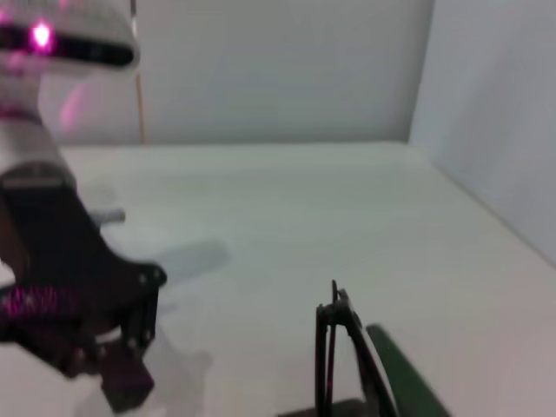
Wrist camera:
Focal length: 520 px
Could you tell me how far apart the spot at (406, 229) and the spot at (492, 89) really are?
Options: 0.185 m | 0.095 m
0.185 m
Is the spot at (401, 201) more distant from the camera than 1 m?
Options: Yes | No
No
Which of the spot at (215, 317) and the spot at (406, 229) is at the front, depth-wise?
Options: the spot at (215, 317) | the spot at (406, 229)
the spot at (215, 317)
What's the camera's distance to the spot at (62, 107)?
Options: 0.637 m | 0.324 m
0.637 m
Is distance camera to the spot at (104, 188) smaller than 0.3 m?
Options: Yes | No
No
